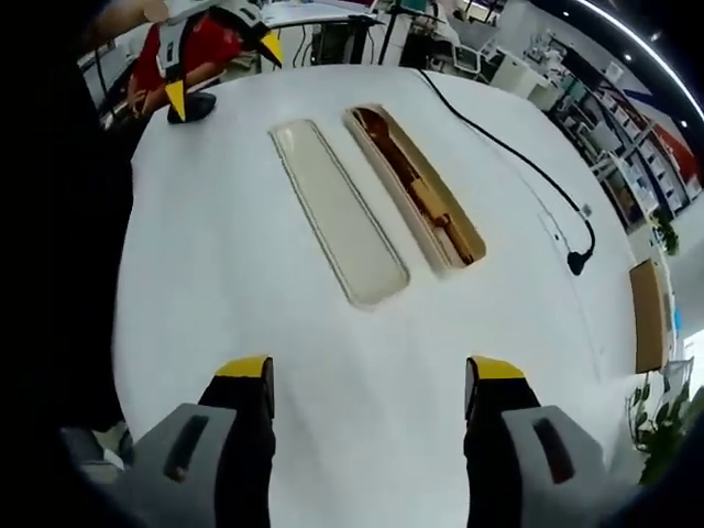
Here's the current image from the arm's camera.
Can you tell how much farther the camera is from the surface at (531, 96) than from the surface at (172, 303)?
Options: 202.8cm | 131.7cm
202.8cm
The surface at (485, 101) is how far from the camera?
Options: 84.0cm | 41.9cm | 20.9cm
41.9cm
Out of the surface at (228, 223) and the surface at (298, 179), which one is the farther away?
Options: the surface at (298, 179) | the surface at (228, 223)
the surface at (298, 179)
Find out if the surface at (268, 245) is farther than 30cm from the camera
Options: No | Yes
No
Tell me how far into the scene the surface at (336, 174) sits, measured from the camera.
Options: 23.0cm | 48.6cm
23.0cm
How far would I have to move to get from the surface at (228, 223) to the surface at (531, 96) in a straight line?
Options: 232.3cm | 412.8cm
412.8cm
